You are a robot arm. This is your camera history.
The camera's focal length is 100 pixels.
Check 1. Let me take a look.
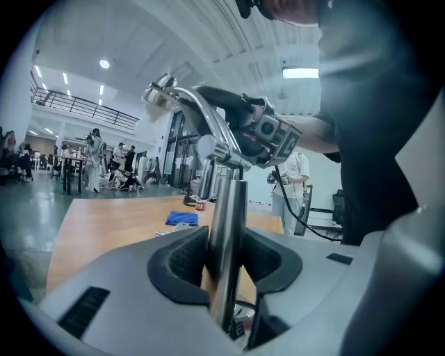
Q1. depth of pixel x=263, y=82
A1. The distance from the camera to pixel x=263, y=82 is 5.0 ft.

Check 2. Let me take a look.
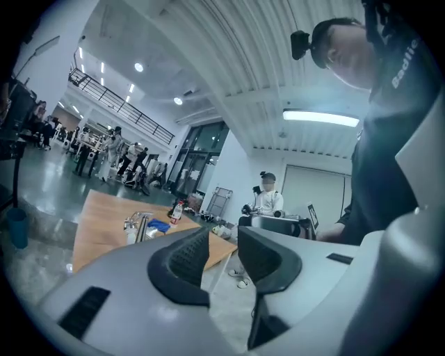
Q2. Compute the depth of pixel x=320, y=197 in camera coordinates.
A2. The photo places pixel x=320, y=197 at a depth of 7.1 ft.

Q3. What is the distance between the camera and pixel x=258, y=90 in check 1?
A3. Seen from the camera, pixel x=258, y=90 in check 1 lies at a depth of 5.8 ft.

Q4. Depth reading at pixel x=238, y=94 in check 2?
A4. In camera coordinates, pixel x=238, y=94 in check 2 has a depth of 5.2 ft.

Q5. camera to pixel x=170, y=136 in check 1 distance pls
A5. From the lens, pixel x=170, y=136 in check 1 is about 17.6 ft away.

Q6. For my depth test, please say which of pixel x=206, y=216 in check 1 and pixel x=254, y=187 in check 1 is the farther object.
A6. As for pixel x=206, y=216 in check 1 and pixel x=254, y=187 in check 1, the farther away is pixel x=254, y=187 in check 1.

